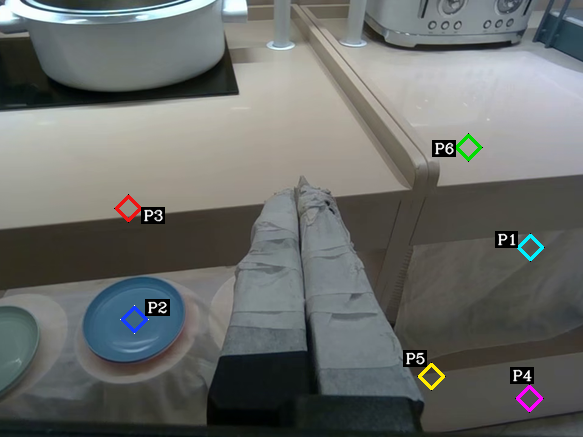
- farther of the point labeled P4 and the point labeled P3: The point labeled P4.
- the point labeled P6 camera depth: 50.8 centimeters.
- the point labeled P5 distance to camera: 80.8 centimeters.
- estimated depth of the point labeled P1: 73.9 centimeters.
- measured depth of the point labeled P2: 75.4 centimeters.
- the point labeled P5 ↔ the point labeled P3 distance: 69.8 centimeters.
